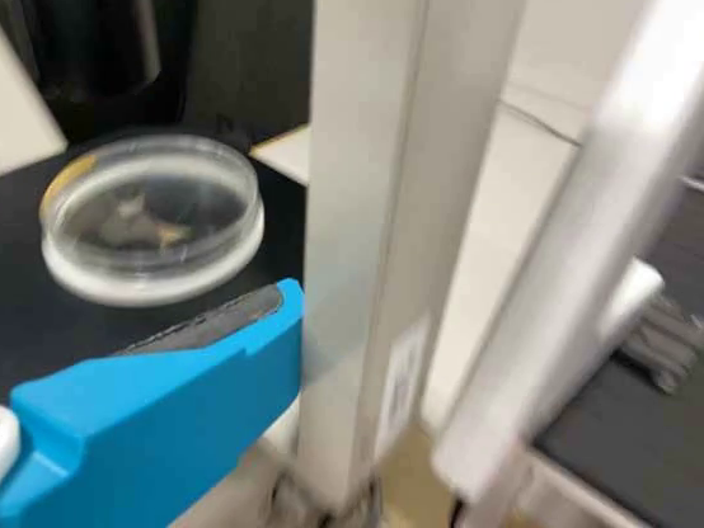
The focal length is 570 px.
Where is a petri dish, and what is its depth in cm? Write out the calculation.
Pixel: (151, 249)
Endpoints: (43, 229), (262, 212)
Size in pixels = √((262 - 43)² + (229 - 212)²) = 220 px
Real size ≈ 9.0 cm
Depth = focal length · real size / size in pixels = 570 · 9.0 / 220 = 23.3 cm
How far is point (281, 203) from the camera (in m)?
0.272
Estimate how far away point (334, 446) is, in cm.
15.4
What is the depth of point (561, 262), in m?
0.156
